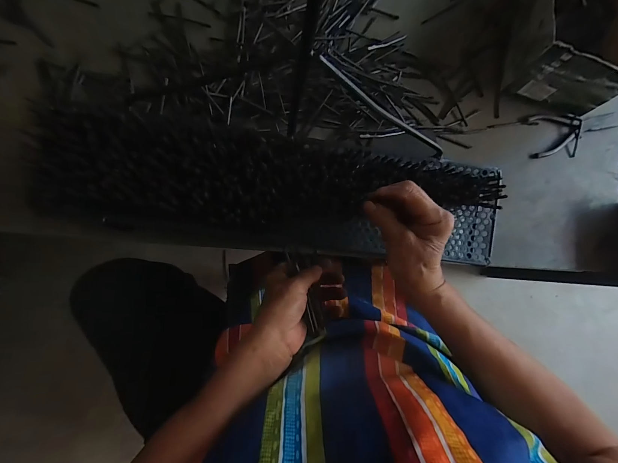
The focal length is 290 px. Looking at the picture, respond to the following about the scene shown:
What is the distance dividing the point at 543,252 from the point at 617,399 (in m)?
1.172

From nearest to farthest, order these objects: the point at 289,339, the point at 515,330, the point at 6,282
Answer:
the point at 289,339 < the point at 6,282 < the point at 515,330

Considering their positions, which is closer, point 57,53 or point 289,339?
point 289,339

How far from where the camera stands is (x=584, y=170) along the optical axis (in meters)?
0.552

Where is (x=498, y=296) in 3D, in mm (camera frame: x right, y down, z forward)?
(677, 234, 1030)

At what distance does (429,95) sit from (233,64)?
0.346 metres

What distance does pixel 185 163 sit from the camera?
1.116 ft

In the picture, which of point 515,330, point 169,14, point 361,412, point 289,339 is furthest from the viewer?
point 515,330

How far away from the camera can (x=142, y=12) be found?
467 millimetres

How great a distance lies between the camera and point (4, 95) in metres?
0.433

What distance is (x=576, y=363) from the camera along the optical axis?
1124 millimetres

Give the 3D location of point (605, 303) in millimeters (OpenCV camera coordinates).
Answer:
(1192, 292, 1160)

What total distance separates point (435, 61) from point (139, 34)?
0.511 meters

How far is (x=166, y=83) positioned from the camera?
1.502 feet

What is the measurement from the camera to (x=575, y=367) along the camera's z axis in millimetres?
1120

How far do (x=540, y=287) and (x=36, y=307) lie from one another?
1838 millimetres

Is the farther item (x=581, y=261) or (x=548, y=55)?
(x=581, y=261)

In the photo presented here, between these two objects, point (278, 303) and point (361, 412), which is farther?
point (278, 303)

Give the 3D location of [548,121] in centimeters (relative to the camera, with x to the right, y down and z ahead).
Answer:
(45.0, -20.8, 54.2)

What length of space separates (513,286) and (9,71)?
4.697 feet

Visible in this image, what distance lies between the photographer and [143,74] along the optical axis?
0.457 m

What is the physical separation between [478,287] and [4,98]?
129.2 cm

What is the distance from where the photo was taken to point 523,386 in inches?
10.69
